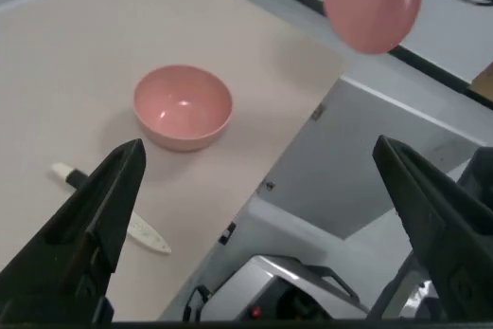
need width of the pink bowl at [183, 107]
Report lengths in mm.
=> 141 mm
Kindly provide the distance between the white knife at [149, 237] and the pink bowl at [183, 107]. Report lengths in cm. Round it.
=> 21 cm
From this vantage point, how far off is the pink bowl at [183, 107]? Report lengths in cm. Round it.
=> 49 cm
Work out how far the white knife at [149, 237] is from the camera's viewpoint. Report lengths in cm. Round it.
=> 37 cm
